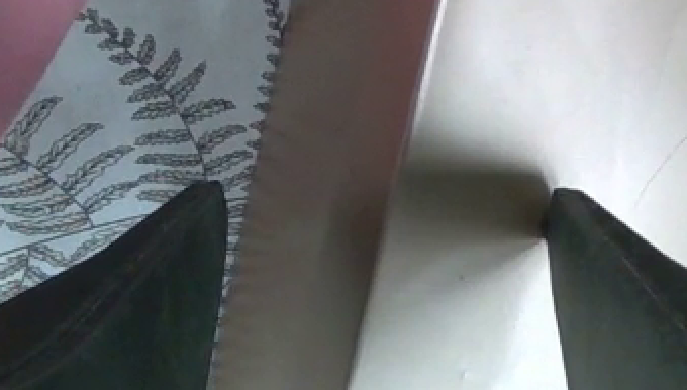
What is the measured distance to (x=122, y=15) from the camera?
174 millimetres

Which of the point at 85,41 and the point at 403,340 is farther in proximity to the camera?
the point at 85,41

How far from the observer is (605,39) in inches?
5.60

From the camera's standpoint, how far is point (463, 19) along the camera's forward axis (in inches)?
5.19

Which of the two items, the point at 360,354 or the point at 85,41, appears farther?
the point at 85,41

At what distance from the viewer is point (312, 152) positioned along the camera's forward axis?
166 millimetres

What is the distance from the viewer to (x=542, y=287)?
0.154m

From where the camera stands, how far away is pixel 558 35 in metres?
0.139

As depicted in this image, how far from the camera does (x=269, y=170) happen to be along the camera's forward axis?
18.6 cm

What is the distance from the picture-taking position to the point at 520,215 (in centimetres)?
14.7

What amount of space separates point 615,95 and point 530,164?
0.064 ft

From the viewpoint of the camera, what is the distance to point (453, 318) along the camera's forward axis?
0.489 ft

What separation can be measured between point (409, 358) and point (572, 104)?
51mm

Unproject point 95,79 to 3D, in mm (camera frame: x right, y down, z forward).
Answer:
(-49, -23, 177)

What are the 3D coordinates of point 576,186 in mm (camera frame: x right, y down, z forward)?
(41, -2, 150)

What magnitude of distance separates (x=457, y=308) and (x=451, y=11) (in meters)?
0.050

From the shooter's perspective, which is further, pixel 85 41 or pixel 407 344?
pixel 85 41

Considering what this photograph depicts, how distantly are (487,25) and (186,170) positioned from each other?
82 millimetres

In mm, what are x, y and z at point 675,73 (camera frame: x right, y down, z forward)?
(59, -22, 150)

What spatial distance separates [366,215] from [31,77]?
0.058 meters

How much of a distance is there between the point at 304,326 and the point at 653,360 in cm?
8.0
